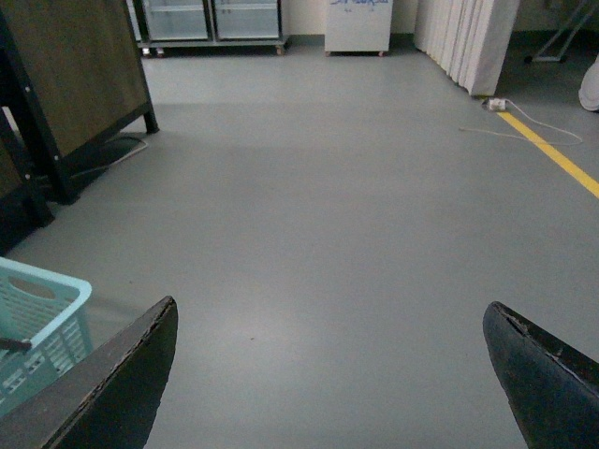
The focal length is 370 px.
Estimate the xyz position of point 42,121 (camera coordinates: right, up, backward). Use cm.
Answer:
(-73.4, 30.9, -105.3)

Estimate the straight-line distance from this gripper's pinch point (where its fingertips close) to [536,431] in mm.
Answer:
53

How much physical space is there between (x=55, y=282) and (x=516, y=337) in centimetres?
63.8

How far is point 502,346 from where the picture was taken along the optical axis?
0.092 metres

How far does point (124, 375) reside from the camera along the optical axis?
7.3cm

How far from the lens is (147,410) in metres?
0.083

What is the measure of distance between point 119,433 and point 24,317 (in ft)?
2.363

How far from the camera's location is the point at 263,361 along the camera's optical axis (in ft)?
2.258

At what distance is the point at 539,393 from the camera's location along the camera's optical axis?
0.261 ft

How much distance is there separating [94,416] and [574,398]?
8.9 cm

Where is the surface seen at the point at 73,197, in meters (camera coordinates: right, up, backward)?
(-0.729, 0.101, -1.191)

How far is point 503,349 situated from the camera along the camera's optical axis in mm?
91

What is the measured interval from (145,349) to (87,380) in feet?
0.045

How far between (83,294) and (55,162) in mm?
754

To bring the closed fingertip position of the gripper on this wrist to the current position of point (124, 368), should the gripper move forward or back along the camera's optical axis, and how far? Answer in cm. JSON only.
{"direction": "back", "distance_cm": 2.7}

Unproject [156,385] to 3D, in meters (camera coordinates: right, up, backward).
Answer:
(-0.033, -0.037, -0.087)

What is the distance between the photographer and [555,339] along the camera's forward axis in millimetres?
82

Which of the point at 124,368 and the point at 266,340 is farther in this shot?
the point at 266,340

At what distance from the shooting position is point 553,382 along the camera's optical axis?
0.076 m

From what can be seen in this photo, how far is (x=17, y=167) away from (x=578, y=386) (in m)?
1.250

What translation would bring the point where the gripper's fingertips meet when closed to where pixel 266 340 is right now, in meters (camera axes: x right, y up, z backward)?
(-0.074, -0.195, -0.630)

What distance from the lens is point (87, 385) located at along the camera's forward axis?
2.63 inches
